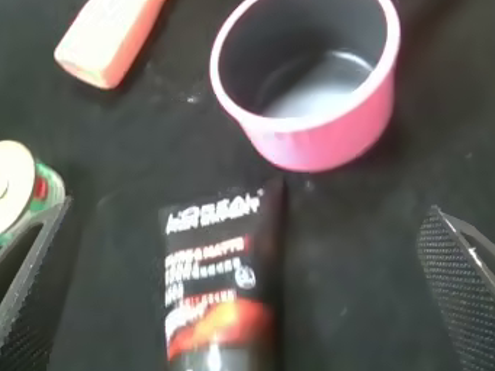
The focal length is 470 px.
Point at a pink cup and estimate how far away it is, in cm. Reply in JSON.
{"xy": [308, 38], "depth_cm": 27.0}
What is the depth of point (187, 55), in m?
0.32
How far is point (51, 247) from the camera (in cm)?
10.6
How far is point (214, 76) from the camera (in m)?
0.23
